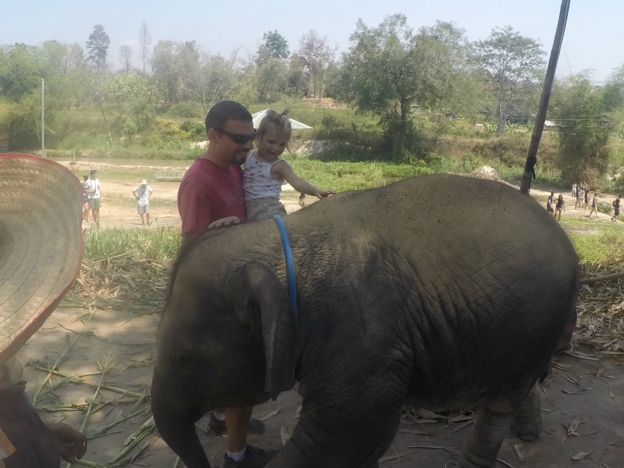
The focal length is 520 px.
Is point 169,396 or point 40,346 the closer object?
point 169,396

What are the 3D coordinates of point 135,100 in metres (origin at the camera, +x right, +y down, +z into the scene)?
(-7.97, -6.01, 23.27)

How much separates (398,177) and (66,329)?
14.0ft

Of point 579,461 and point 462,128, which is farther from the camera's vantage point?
point 462,128

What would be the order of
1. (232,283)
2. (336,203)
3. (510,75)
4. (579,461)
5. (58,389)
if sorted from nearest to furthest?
(232,283), (336,203), (579,461), (58,389), (510,75)

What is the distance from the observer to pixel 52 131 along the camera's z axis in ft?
45.4

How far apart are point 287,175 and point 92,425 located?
258 centimetres

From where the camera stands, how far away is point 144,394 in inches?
183

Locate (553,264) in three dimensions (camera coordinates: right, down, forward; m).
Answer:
(1.41, 0.18, 3.00)

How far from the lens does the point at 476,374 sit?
3029mm

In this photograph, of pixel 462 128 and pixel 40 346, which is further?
pixel 462 128

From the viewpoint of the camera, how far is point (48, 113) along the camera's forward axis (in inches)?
543

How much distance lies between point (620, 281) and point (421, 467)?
4626mm

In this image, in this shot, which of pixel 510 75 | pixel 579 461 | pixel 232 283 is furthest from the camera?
pixel 510 75

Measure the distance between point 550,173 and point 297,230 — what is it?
88.1 ft

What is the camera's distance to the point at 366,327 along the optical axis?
254 cm

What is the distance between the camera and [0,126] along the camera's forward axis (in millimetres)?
11125

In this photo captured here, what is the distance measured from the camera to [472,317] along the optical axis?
2.89 meters

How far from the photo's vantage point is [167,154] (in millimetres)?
23516

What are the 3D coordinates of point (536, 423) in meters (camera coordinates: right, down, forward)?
(1.76, 1.49, 4.06)

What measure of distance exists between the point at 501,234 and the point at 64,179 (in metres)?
2.34

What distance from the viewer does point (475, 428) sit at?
11.6 feet

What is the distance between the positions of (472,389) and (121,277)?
5.45 metres
